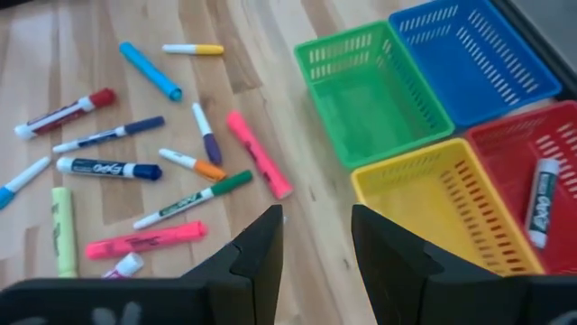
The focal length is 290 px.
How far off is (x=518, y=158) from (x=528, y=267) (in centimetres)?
13.4

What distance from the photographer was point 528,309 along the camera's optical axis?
3.7 cm

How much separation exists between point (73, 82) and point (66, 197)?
0.172 meters

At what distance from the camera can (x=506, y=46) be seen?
31.7 cm

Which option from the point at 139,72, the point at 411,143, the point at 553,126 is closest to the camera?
the point at 411,143

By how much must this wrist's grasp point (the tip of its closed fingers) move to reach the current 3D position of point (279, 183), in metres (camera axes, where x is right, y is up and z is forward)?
(-0.021, -0.003, 0.198)

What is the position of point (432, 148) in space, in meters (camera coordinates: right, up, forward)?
(0.131, 0.014, 0.266)

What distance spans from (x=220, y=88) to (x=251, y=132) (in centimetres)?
8.7

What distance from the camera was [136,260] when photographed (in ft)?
0.954

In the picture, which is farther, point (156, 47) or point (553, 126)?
point (156, 47)

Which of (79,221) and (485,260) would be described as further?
(79,221)

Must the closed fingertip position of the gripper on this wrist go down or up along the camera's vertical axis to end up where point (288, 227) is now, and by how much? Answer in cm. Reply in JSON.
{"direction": "down", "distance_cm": 4.8}

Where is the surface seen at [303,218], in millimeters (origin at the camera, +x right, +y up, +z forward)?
(15, -57, 309)

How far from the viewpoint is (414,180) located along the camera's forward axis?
1.010 ft

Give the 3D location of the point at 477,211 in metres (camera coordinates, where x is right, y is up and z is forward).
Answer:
(0.175, -0.045, 0.270)

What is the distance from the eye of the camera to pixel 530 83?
304mm

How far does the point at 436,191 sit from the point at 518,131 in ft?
0.332

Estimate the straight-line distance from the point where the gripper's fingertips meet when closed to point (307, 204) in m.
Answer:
0.207

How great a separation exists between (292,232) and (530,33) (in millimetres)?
374

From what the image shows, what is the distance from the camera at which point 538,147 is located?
312 millimetres

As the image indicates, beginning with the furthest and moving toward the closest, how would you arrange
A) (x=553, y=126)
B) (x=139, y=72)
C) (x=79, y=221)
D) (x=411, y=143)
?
(x=139, y=72) > (x=79, y=221) > (x=553, y=126) > (x=411, y=143)

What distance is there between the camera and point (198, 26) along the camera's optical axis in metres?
0.418

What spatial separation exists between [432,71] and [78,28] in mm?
504

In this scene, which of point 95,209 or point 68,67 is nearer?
point 95,209

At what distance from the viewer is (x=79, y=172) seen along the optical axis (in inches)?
13.13

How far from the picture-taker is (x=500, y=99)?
33.8cm

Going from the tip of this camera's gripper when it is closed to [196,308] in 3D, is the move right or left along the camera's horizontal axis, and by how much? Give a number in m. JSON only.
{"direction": "left", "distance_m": 0.022}
